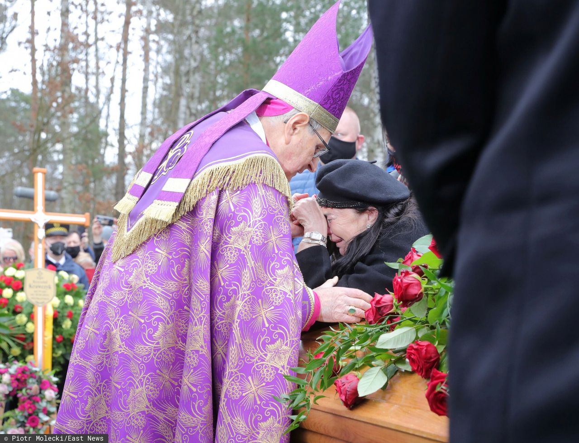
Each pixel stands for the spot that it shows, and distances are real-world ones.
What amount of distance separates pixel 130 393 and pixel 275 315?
60 cm

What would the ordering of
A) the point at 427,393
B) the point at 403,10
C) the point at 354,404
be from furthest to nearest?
the point at 354,404, the point at 427,393, the point at 403,10

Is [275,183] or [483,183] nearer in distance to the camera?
[483,183]

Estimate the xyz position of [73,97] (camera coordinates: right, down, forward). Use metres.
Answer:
(-5.50, -3.17, 15.69)

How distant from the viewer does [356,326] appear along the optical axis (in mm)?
1870

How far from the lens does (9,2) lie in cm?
1478

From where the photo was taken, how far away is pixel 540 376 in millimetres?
587

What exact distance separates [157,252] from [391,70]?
1604mm

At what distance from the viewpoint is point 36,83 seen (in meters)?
17.2

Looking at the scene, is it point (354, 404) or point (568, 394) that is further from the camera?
point (354, 404)

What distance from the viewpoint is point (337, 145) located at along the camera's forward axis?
493 centimetres

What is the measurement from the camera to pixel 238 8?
52.2 ft

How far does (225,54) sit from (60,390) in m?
11.7

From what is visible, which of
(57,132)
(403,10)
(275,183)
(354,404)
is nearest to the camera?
(403,10)

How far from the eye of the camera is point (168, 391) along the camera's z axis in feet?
7.16

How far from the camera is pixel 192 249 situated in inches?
87.1

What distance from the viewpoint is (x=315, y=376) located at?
1.80 meters

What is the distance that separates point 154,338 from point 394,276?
3.44 ft

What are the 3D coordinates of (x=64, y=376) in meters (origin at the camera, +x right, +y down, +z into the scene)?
(-2.14, 1.47, 5.87)

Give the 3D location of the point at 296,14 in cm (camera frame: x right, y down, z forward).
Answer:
(16, -514, 1532)

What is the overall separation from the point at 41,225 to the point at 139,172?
2935mm

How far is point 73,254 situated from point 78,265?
0.66m

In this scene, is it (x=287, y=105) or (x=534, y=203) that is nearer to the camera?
(x=534, y=203)
